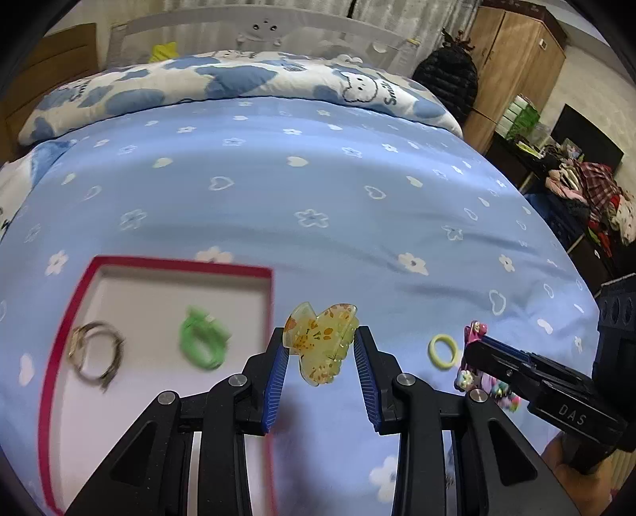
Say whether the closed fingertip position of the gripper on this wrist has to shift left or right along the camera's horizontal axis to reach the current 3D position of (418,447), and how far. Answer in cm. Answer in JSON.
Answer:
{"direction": "right", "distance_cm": 2.5}

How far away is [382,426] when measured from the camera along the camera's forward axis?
64 mm

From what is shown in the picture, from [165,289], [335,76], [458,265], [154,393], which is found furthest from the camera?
[335,76]

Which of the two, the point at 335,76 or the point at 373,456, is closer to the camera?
the point at 373,456

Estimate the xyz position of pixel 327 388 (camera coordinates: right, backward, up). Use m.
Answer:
(0.005, -0.179, -0.092)

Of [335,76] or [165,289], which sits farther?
[335,76]

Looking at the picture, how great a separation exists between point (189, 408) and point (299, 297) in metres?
0.166

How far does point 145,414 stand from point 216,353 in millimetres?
120

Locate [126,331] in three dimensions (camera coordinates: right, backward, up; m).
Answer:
(-0.173, -0.163, -0.053)

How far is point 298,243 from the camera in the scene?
270mm

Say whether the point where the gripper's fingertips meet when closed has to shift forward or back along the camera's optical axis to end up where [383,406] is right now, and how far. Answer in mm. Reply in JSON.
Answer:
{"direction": "back", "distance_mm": 62}

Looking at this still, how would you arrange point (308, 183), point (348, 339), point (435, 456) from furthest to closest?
point (308, 183) → point (348, 339) → point (435, 456)

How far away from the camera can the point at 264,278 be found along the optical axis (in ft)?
0.709

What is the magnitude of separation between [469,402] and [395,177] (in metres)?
0.442

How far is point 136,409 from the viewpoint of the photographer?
126 mm

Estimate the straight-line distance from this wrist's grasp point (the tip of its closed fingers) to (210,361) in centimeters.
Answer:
9.8

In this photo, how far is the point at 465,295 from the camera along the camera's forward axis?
27.8 centimetres

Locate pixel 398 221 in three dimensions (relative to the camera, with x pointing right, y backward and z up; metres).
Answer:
(0.113, -0.341, 0.074)

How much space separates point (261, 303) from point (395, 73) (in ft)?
5.509

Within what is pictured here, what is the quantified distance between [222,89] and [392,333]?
792 mm

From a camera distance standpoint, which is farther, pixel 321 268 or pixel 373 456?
pixel 321 268

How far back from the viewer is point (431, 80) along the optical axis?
1.479 metres

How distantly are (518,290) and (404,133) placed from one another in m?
0.603

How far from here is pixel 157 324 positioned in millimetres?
176

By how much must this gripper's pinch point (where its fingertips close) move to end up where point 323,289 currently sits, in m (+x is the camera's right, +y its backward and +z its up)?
(0.002, -0.108, 0.017)

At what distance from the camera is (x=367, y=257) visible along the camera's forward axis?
28.0 cm

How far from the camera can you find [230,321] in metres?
0.197
